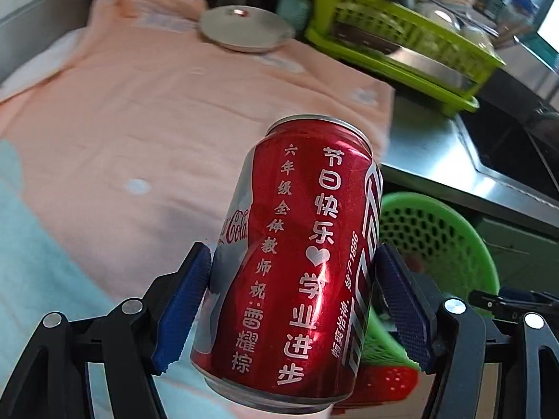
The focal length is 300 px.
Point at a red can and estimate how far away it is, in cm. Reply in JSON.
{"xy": [285, 312], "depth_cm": 8.1}
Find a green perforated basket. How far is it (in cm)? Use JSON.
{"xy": [415, 223], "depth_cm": 46.0}
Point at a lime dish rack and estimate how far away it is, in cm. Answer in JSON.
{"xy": [338, 1], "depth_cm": 45.2}
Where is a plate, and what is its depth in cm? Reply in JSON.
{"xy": [236, 27], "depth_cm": 52.8}
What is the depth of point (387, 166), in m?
0.41
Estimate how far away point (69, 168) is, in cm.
25.2
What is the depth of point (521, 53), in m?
0.69
